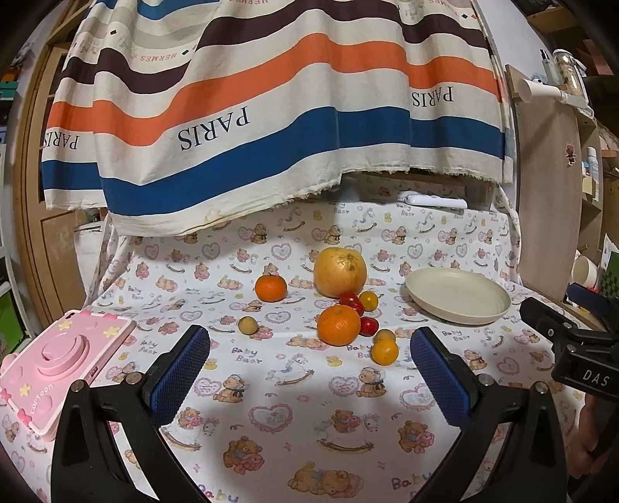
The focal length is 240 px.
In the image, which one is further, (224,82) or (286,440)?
(224,82)

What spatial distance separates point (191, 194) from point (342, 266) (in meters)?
0.26

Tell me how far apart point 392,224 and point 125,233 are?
1.607 feet

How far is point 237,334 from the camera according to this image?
281 mm

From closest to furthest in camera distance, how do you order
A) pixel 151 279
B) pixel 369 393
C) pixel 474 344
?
pixel 369 393
pixel 474 344
pixel 151 279

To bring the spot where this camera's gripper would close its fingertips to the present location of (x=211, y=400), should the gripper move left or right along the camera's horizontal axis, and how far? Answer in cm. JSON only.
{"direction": "left", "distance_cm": 8.7}

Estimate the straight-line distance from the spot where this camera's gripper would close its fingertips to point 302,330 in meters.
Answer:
0.17

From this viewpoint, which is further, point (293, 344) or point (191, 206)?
point (191, 206)

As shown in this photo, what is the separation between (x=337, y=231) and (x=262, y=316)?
0.665ft

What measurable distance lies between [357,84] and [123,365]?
1.764 ft

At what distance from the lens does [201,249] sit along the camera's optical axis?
413 mm

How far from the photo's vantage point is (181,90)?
10.76 inches

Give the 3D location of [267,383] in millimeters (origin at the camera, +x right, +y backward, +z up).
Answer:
(-39, -204, -120)

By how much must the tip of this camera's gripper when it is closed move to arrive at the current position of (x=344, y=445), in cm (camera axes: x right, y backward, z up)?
(2.8, -0.6, -10.6)

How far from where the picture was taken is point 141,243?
15.50 inches

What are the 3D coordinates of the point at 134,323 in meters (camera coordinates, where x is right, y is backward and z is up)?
(-0.268, -0.284, -0.101)

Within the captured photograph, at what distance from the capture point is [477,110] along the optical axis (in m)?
0.30

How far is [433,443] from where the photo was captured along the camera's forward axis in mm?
124

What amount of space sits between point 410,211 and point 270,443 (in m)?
0.43

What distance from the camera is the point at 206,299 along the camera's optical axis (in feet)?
1.22

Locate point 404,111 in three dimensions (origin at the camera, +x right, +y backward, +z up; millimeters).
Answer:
(163, -321, 247)

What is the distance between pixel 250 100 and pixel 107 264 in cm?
43.0

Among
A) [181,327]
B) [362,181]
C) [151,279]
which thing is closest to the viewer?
[181,327]

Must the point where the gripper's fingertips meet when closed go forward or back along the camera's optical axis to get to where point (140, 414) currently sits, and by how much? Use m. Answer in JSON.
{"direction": "back", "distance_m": 0.086}

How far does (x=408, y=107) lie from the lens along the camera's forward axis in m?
0.33

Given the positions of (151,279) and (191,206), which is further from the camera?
(151,279)

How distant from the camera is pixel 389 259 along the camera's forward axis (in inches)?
17.73
